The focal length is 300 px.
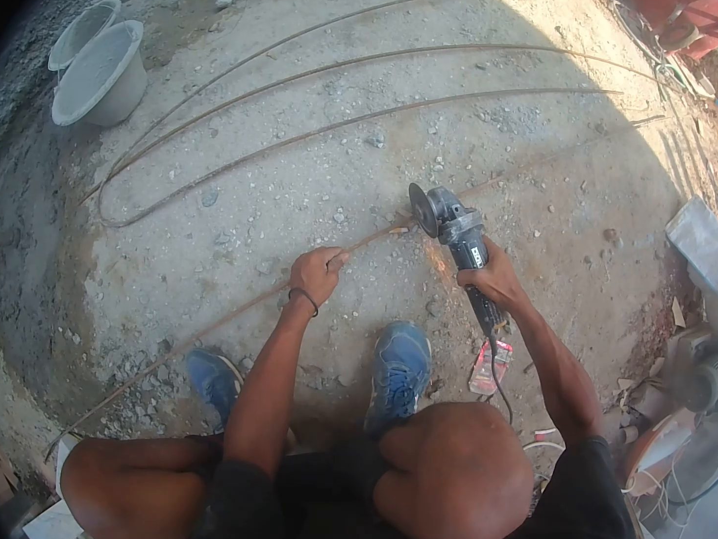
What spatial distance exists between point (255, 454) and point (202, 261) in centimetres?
38.3

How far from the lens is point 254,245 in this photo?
1.761 ft

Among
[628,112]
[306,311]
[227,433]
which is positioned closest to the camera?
[227,433]

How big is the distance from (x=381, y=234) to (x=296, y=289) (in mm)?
188

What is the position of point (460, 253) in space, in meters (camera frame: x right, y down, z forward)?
(0.159, -0.026, 0.455)

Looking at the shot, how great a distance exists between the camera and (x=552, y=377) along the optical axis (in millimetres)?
338

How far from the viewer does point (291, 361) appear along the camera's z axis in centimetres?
40.0

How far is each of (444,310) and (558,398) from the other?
0.292m

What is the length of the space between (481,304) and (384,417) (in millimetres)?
253

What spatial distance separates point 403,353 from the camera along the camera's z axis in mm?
491

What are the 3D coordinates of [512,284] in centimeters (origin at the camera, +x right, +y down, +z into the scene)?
(23.0, 2.1, 41.1)

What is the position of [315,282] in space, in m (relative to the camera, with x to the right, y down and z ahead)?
(-0.067, 0.020, 0.464)

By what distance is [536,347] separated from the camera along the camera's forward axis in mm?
372

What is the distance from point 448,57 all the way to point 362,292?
56.9cm

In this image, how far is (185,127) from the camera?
0.497 metres

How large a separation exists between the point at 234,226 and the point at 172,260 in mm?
150

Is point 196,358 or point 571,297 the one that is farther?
point 571,297

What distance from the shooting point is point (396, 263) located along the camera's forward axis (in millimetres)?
563

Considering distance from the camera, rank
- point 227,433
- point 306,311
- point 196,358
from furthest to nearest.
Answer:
point 196,358 > point 306,311 > point 227,433

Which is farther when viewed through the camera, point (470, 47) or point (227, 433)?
point (470, 47)

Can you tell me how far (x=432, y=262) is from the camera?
57.0 centimetres

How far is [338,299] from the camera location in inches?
21.72

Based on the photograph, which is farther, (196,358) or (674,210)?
(674,210)
